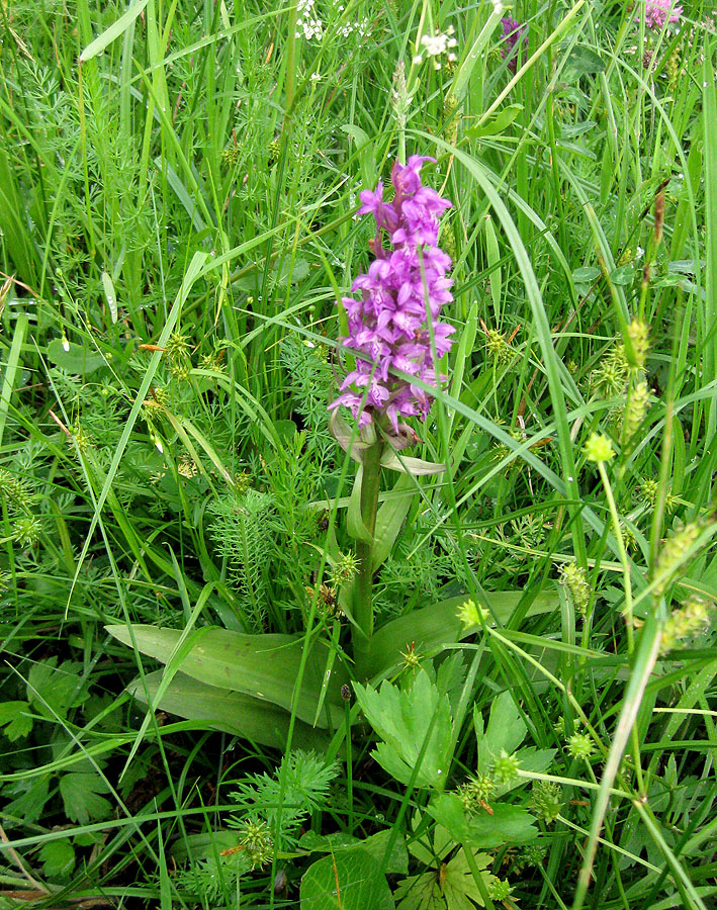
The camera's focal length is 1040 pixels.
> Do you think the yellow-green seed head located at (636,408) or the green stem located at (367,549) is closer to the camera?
yellow-green seed head
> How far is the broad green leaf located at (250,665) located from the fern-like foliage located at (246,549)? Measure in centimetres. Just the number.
4.1
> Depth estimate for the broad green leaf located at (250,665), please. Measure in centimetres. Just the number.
37.3
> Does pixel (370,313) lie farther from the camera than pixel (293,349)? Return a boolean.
false
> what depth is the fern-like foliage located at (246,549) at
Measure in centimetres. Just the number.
37.5
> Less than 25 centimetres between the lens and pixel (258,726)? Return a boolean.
false
